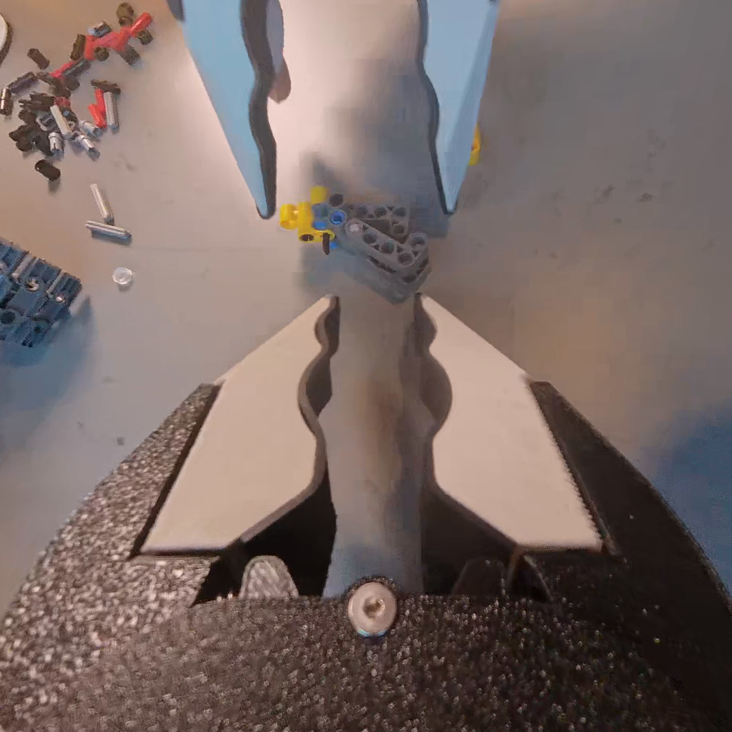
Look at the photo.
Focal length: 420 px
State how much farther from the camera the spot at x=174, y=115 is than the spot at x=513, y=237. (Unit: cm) Taking the spot at x=513, y=237 as the reference, the spot at x=174, y=115 is farther away by 5.2 cm.
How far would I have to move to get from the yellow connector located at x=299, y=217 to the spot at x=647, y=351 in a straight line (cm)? Going straight from the yellow connector located at x=299, y=217 to the spot at x=647, y=351 covers 14.1 cm.
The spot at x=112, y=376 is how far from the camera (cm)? The camera sees the spot at x=112, y=376 at a depth of 19.1 cm.
